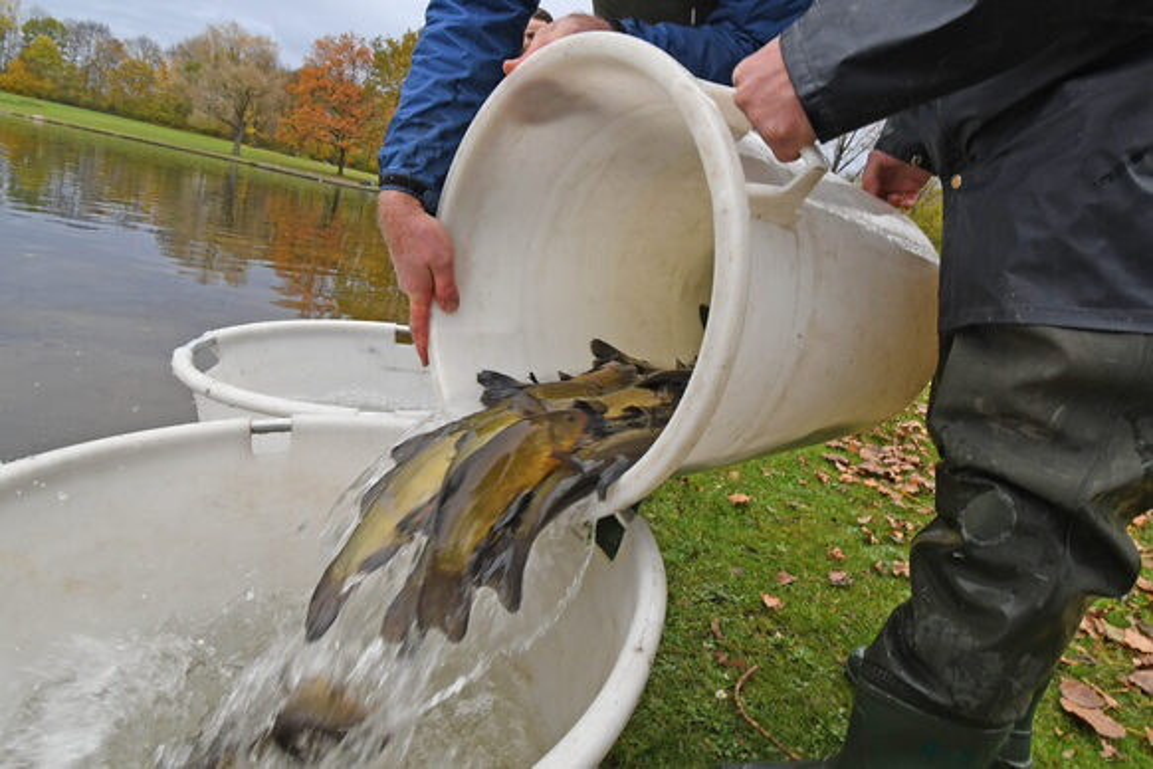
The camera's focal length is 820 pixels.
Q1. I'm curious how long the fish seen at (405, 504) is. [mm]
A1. 331 millimeters

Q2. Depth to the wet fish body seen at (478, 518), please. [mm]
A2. 785 millimeters

